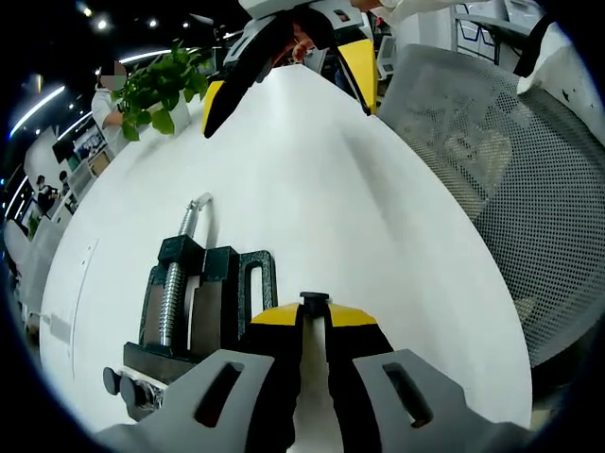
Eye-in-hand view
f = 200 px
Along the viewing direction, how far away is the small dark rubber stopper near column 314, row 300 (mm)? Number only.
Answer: 122
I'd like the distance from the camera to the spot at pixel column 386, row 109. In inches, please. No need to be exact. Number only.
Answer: 12
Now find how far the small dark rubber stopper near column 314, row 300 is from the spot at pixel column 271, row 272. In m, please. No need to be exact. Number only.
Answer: 0.04
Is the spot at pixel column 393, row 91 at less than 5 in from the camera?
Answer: no
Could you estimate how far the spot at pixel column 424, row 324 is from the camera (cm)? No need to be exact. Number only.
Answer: 10
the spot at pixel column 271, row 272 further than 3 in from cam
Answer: yes
